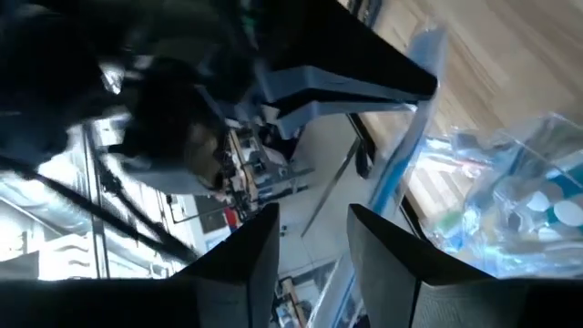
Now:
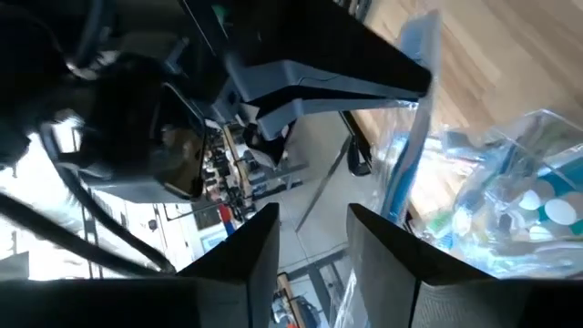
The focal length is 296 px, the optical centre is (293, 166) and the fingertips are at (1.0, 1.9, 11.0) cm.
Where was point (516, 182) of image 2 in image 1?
[525, 183]
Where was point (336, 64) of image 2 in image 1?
[350, 69]
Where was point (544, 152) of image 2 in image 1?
[552, 155]
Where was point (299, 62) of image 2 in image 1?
[318, 67]
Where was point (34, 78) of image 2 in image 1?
[79, 78]
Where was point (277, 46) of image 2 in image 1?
[300, 52]
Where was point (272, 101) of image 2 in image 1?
[292, 103]
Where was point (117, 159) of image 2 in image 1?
[155, 152]
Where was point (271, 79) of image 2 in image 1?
[292, 82]
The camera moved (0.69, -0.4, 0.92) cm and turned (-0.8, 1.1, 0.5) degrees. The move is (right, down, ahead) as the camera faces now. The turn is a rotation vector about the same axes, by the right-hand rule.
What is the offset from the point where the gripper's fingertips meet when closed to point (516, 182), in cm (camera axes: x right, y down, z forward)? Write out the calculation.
In image 1: (525, 183)
Lens distortion: small
With the camera's turn undone = (525, 183) rotated by (0.8, -1.1, -0.5) degrees = (516, 177)
Parallax in y = 177 - 182 = -5 px, too small to triangulate
Estimated depth ≈ 22.3 cm
Right of the camera ≈ 17.1 cm
Down from the camera ≈ 1.2 cm
Offset = (right, down, depth) - fingertips = (17.1, 1.2, 22.3) - (1.0, 1.9, 11.0) = (16.1, -0.7, 11.3) cm
Between the fingers? no
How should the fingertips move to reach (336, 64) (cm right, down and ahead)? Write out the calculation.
In image 1: (350, 69)
Lens distortion: small, but the shift is too small to rely on once the turn is undone
Estimated depth ≈ 11.6 cm
Right of the camera = (x - centre x) · depth / focal length = (336 - 293) · 11.6 / 296 = 1.7 cm
Down from the camera = (y - centre y) · depth / focal length = (64 - 166) · 11.6 / 296 = -4.0 cm
Offset = (right, down, depth) - fingertips = (1.7, -4.0, 11.6) - (1.0, 1.9, 11.0) = (0.7, -5.9, 0.6) cm
Between the fingers? no
